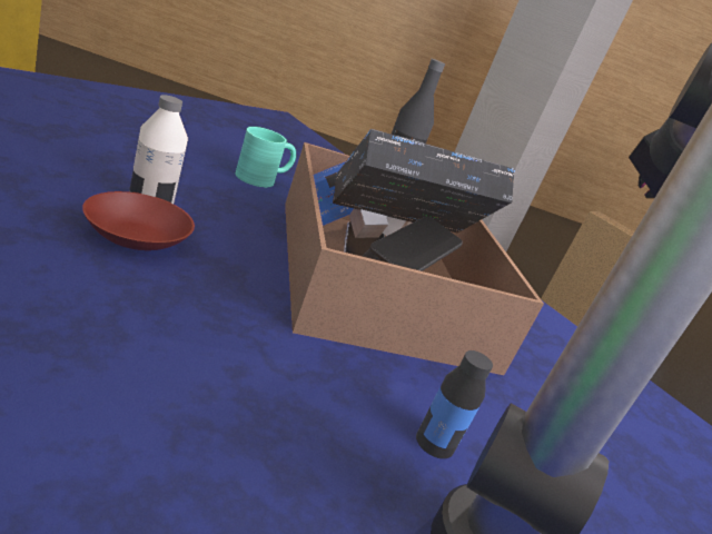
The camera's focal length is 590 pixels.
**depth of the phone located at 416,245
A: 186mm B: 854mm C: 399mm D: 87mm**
B

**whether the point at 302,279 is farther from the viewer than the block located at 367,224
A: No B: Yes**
A

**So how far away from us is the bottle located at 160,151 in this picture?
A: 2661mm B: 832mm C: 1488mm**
B

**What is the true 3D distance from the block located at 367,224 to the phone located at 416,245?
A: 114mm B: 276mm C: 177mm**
A

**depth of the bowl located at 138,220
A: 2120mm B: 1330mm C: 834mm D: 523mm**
C

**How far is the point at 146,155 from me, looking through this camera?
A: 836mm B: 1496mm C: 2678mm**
A

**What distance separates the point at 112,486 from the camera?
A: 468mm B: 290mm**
A

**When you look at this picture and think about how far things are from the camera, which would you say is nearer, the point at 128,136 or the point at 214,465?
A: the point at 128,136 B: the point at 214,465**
B

